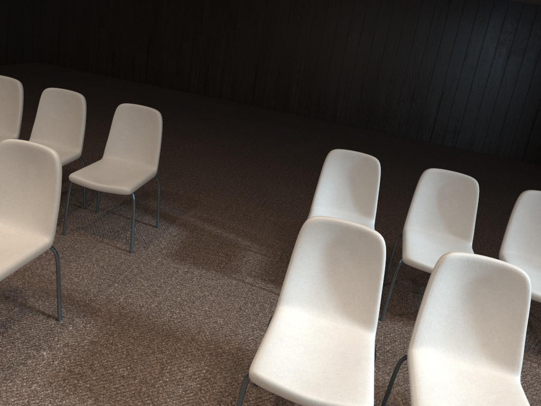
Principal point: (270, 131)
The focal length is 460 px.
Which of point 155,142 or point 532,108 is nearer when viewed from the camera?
point 155,142

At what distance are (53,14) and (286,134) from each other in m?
5.51

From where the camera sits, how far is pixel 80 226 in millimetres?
3357

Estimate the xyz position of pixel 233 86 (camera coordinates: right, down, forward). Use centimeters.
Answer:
(-68, -82, 853)

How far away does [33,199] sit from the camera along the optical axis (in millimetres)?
2332

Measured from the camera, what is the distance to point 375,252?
195 cm

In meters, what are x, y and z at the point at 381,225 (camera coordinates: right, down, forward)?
(1.02, 0.86, 4.23)

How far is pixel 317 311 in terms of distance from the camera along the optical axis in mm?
2023

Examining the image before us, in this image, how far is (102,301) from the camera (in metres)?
2.61

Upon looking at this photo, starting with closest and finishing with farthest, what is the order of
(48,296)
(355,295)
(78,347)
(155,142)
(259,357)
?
1. (259,357)
2. (355,295)
3. (78,347)
4. (48,296)
5. (155,142)

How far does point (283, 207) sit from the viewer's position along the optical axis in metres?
4.27

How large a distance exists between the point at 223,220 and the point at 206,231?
26 centimetres

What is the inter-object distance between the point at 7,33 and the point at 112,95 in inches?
105

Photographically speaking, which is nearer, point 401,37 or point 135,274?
point 135,274

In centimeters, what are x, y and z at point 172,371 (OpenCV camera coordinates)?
(-47, 114, 220)

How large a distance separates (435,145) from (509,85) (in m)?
1.49

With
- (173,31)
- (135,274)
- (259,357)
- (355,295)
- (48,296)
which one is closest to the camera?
(259,357)

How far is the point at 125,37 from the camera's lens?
8812mm

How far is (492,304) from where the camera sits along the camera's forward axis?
189 cm

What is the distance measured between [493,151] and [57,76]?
7.68m

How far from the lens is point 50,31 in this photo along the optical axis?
30.0ft

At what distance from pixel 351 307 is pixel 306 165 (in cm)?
360

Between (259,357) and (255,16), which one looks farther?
(255,16)
